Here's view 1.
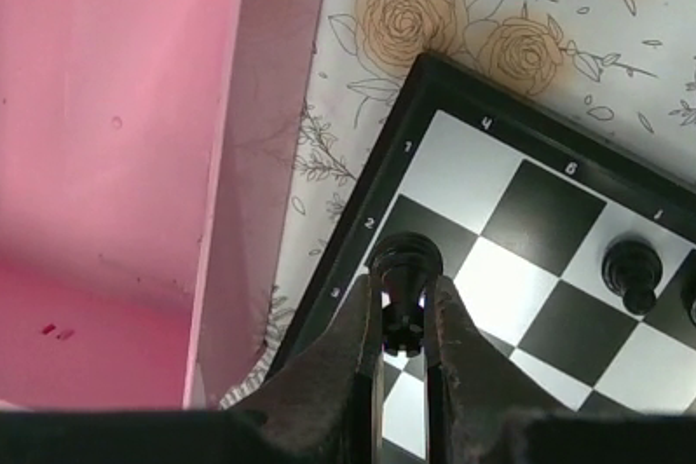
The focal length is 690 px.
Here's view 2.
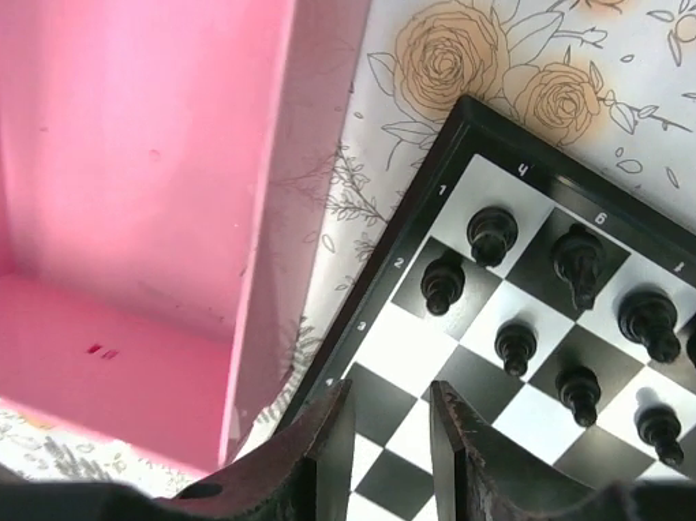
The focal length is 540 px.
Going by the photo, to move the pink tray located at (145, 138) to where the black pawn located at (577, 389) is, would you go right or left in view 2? Right
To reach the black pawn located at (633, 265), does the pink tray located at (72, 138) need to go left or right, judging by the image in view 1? Right
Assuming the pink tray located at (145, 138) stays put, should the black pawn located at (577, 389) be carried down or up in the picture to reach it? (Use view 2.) Up
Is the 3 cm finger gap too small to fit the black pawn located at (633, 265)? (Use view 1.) Nope
